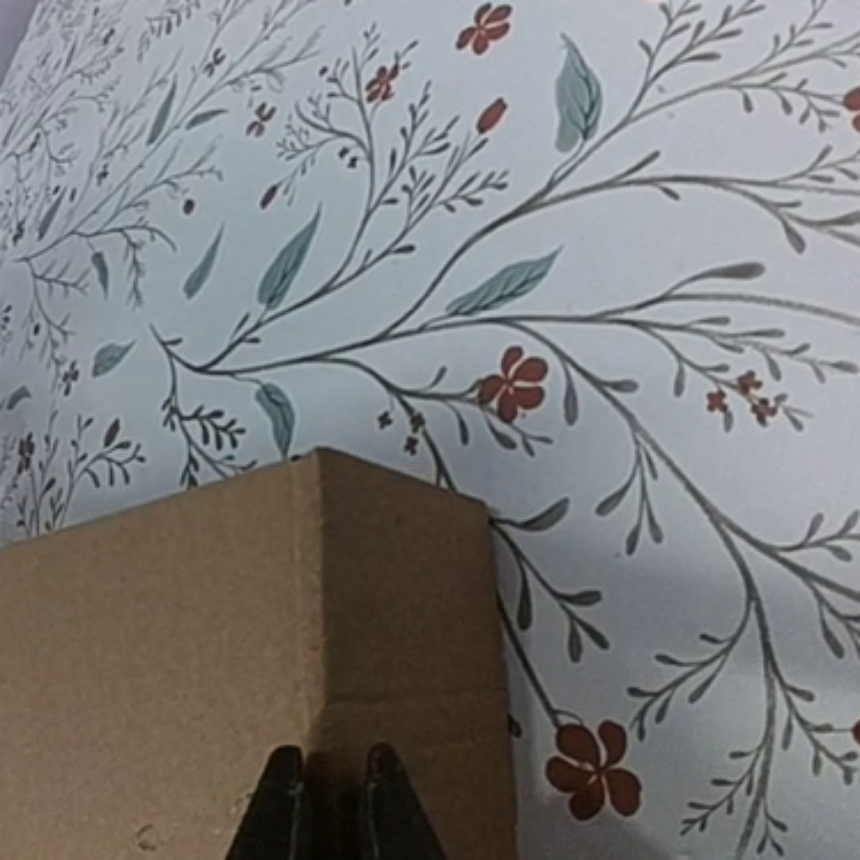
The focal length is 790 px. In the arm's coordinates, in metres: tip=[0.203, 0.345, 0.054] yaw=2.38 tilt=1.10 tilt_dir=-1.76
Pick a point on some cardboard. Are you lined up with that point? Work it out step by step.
Cardboard: pixel (93, 686)
Where the gripper would land if lowered vertically: (474, 757)
Error right in the picture ≈ -0.052 m
Error up in the picture ≈ 0.013 m
Picture right, in the arm's axes = (cos(yaw), sin(yaw)) = (cos(2.38), sin(2.38)) = (-0.724, 0.690)
Picture up, in the arm's axes = (-sin(yaw), cos(yaw)) = (-0.690, -0.724)
Move = error right × picture right + error up × picture up = -0.052 × (-0.724, 0.690) + 0.013 × (-0.690, -0.724) = (0.029, -0.045) m
Goal = tip + move = (0.203, 0.345) + (0.029, -0.045) = (0.232, 0.300) m
Distance to move = √(0.029² + (-0.045)²) = 0.054 m
Lined up (within 0.02 m)? 0.054 ≥ 0.02, so no
